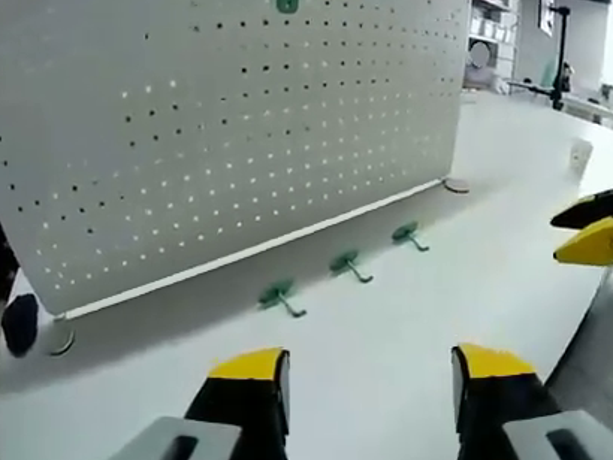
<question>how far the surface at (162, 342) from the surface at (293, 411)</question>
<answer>156 mm</answer>
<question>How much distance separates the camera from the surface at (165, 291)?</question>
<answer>361 mm</answer>
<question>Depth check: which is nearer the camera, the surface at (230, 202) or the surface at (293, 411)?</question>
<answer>The surface at (293, 411)</answer>
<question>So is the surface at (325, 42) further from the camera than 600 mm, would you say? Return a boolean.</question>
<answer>False</answer>
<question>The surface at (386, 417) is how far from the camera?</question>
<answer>222 mm</answer>
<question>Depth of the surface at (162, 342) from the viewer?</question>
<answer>297 mm</answer>
